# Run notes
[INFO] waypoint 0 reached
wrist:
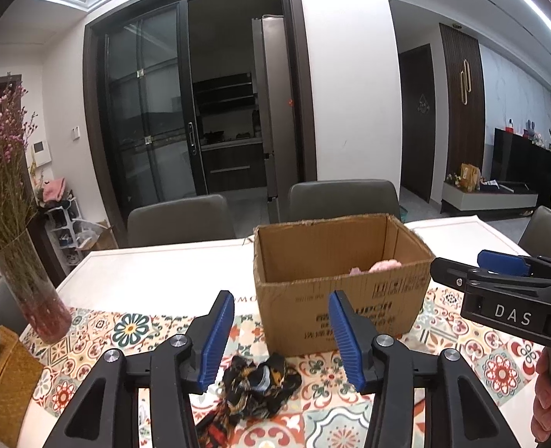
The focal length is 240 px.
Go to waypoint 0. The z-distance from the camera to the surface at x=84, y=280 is 53 cm.
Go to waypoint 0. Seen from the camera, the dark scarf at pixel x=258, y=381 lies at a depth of 23 cm.
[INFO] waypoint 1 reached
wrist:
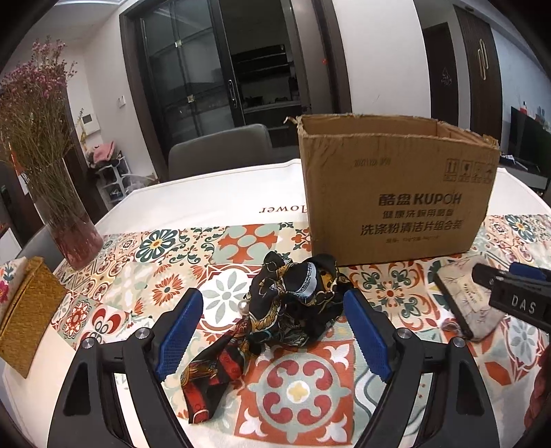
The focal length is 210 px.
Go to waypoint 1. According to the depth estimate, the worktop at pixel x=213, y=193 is 49 cm from the camera.
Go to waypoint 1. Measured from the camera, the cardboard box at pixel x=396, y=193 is 17 cm away.
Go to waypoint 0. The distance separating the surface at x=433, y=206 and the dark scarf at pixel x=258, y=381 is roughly 308 cm.
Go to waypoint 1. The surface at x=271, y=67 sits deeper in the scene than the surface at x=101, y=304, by 231 cm.
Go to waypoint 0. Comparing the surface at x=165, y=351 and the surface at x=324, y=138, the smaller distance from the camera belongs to the surface at x=165, y=351.
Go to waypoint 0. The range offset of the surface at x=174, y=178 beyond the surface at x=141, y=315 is 114 cm.
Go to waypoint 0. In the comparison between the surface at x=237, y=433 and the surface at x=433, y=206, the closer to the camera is the surface at x=237, y=433.
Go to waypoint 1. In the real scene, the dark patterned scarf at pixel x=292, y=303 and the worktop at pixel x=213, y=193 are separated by 40 cm, point to point.
